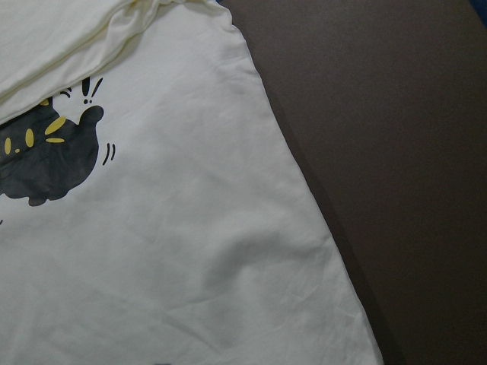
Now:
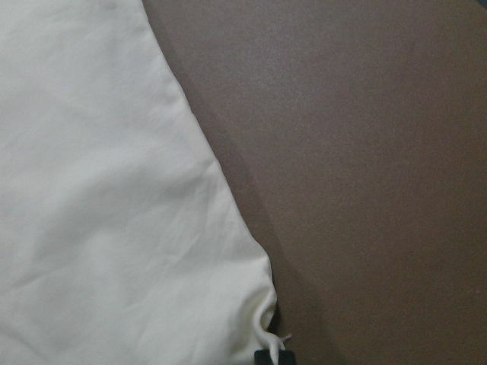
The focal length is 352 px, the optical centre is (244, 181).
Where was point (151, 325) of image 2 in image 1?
[286, 339]
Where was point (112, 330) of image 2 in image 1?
[259, 339]
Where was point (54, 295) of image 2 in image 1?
[218, 312]
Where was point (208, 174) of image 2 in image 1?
[326, 245]
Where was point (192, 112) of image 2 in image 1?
[309, 190]
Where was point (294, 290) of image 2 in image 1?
[382, 329]
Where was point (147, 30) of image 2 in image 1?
[271, 116]
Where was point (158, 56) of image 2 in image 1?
[281, 140]
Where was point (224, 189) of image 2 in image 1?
[337, 258]
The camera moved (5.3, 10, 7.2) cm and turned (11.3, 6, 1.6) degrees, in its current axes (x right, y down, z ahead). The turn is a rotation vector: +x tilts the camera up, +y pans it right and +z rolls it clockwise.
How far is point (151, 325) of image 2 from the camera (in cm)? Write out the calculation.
Same point in image 1: (286, 339)
Lens distortion: small
Without the rotation = (286, 339) rotated by (-11.3, -6, -1.6) degrees = (258, 429)
Parallax in x = 258 − 151 = 107 px
Pixels from centre = 258 − 244 = 14 px
Depth = (focal length × move right − pixels from centre × move ahead) / parallax = (352 × 5.3 − 14 × 7.2) / 107 = (1865.6 − 100.8) / 107 = 1764.8 / 107 = 16.5 cm
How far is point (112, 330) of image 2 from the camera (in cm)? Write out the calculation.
Same point in image 1: (259, 339)
Lens distortion: small
Without the rotation = (259, 339) rotated by (-11.3, -6, -1.6) degrees = (228, 432)
Parallax in x = 228 − 112 = 116 px
Pixels from centre = 228 − 244 = -16 px
Depth = (focal length × move right − pixels from centre × move ahead) / parallax = (352 × 5.3 − (-16) × 7.2) / 116 = (1865.6 − (-115.2)) / 116 = 1980.8 / 116 = 17.1 cm
